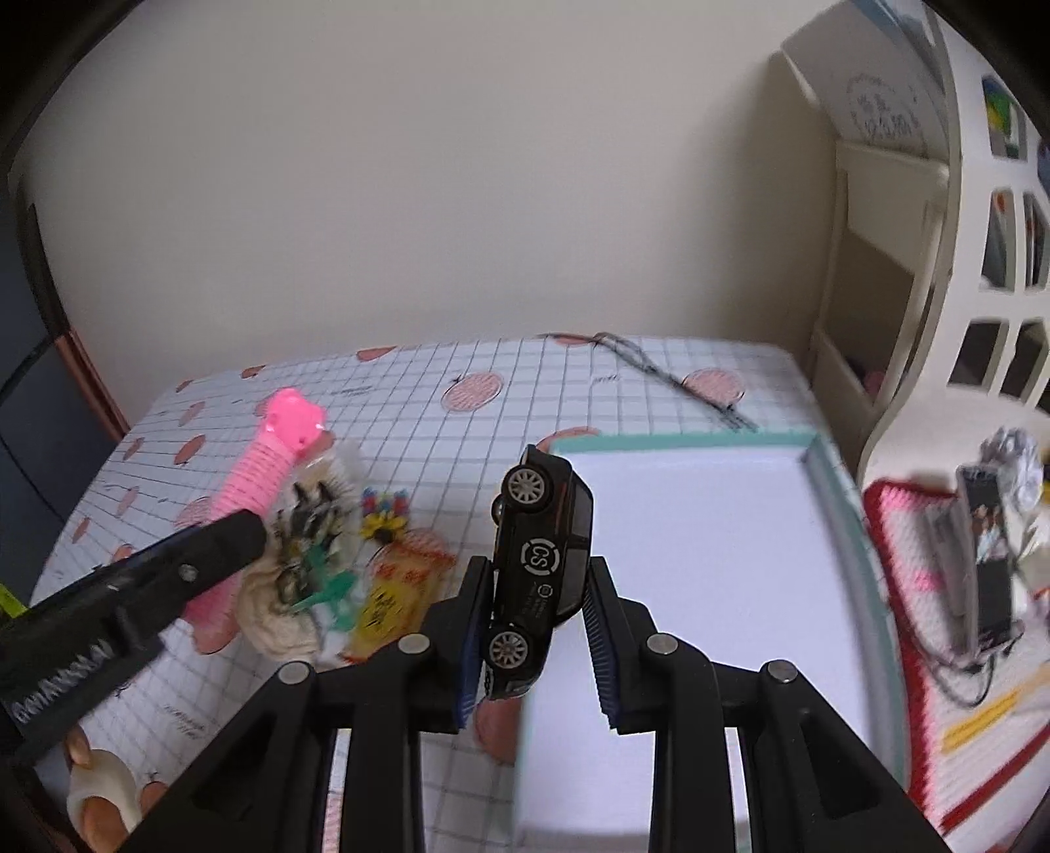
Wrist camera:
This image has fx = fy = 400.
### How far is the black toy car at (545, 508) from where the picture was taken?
I'd estimate 10.8 centimetres.

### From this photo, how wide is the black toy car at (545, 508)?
Roughly 2.4 centimetres.

